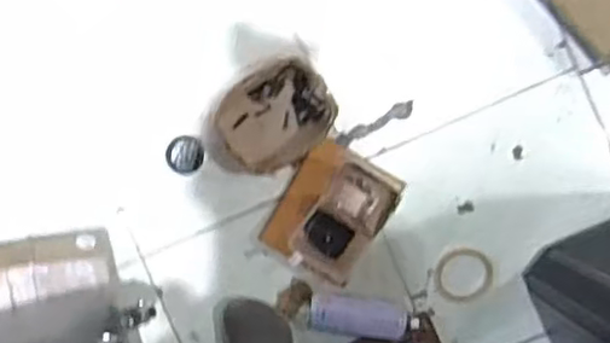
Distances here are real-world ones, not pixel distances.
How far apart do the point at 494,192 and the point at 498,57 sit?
0.221 m

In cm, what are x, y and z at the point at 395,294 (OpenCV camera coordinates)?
(15.2, 20.8, 130.5)

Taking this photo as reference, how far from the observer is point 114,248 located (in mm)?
1282

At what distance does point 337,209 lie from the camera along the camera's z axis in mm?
1286

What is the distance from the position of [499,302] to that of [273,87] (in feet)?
1.726

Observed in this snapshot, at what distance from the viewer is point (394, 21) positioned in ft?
4.114

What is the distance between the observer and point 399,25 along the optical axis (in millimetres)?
1257

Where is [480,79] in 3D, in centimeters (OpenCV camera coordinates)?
(28.3, -15.0, 128.7)

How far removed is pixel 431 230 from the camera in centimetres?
130.9

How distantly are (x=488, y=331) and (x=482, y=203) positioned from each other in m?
0.219

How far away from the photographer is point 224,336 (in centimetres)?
128.7

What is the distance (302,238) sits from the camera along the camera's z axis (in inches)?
48.33

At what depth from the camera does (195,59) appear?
128.0 cm

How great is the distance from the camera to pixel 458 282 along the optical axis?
1.317 m

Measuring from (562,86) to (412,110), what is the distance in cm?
24.3

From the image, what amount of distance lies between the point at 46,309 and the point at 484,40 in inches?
32.56

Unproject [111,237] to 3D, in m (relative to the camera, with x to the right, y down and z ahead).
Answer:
(-0.333, 0.113, 1.287)

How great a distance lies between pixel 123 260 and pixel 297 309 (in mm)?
310
